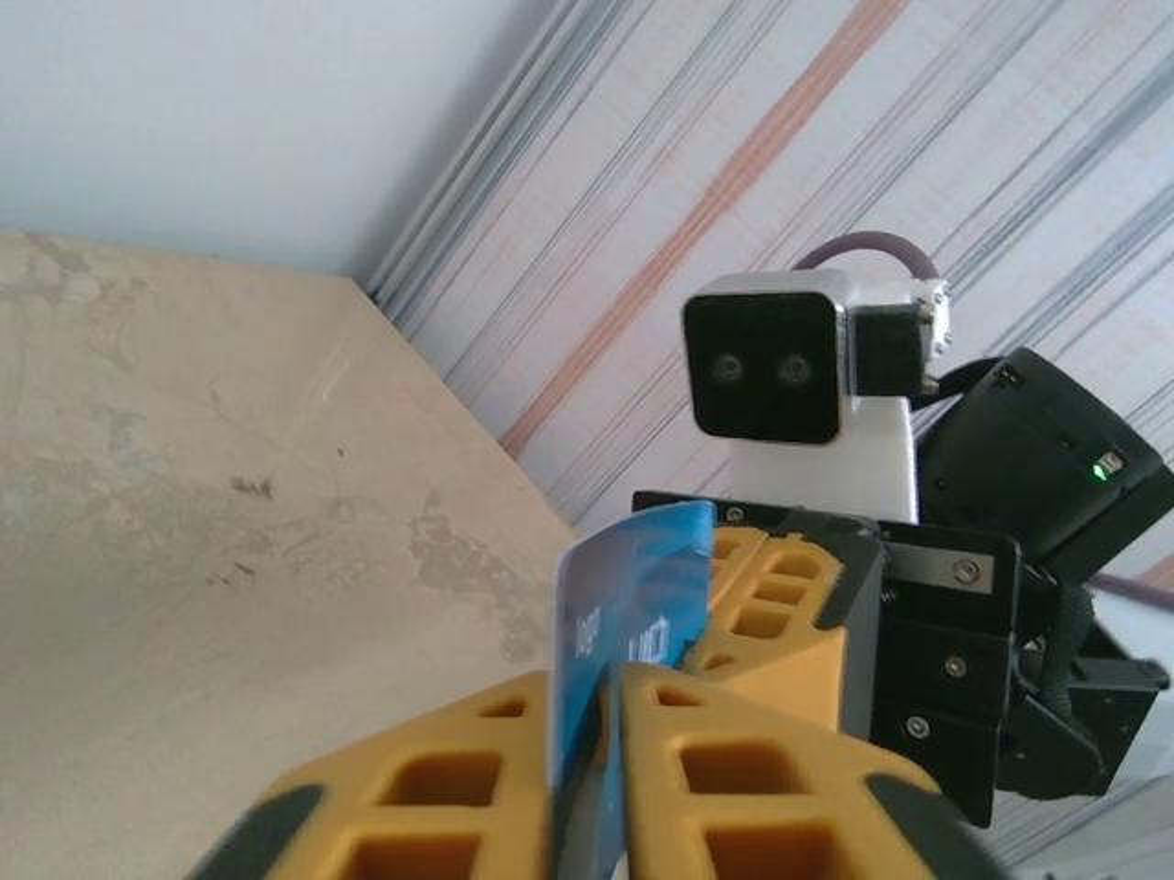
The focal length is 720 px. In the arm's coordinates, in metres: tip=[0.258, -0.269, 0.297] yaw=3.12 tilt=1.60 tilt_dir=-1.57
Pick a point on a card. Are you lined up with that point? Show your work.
Card: pixel (633, 587)
Spot straight below the gripper: (585, 696)
Gap right in the image ≈ 0.002 m
Gap up in the image ≈ 0.015 m
Image right, in the arm's axes = (cos(yaw), sin(yaw)) = (cos(3.12), sin(3.12)) = (-1.000, 0.022)
Image up, in the arm's axes = (-sin(yaw), cos(yaw)) = (-0.022, -1.000)
Move = gap right × image right + gap up × image up = 0.002 × (-1.000, 0.022) + 0.015 × (-0.022, -1.000) = (-0.002, -0.015) m
New position = tip + move = (0.258, -0.269) + (-0.002, -0.015) = (0.256, -0.284) m
Distance to move = √((-0.002)² + (-0.015)²) = 0.015 m
Lined up (within 0.02 m)? 0.015 < 0.02, so yes
